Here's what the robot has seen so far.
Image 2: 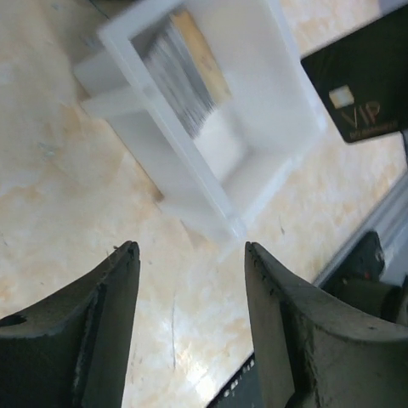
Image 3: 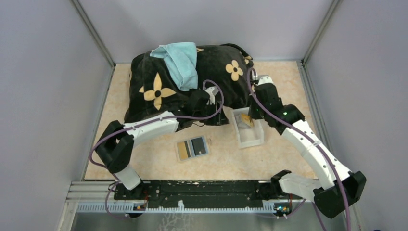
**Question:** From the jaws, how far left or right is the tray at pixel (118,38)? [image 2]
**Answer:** left 0.034 meters

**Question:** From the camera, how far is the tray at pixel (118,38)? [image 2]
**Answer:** 0.169 meters

